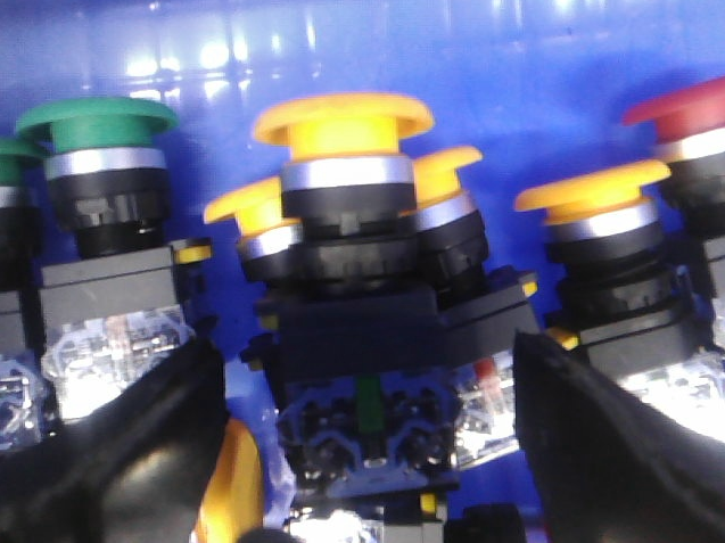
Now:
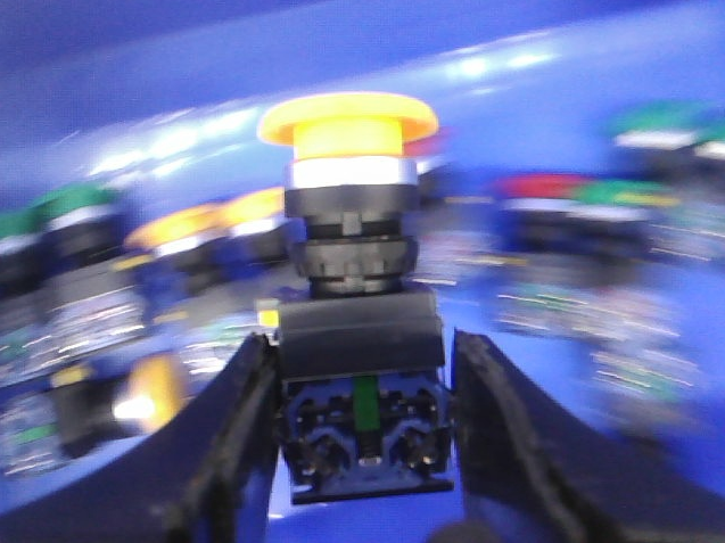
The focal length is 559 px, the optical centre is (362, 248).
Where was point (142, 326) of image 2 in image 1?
hidden
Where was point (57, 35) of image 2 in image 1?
out of view
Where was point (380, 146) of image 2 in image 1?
moved
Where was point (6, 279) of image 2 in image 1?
out of view
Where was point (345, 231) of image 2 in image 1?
moved
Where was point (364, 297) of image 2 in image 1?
moved
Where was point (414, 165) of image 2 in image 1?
moved
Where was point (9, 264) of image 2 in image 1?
out of view
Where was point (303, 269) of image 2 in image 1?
moved
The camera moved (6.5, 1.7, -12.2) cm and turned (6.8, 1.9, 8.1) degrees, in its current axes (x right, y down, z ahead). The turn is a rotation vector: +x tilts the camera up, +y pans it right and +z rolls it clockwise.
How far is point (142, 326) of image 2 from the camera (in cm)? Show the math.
In image 1: hidden, so can't triangulate
Estimated depth ~ 26.3 cm
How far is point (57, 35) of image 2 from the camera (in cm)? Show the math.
In image 1: out of view, so can't triangulate
Estimated depth ~ 27.3 cm
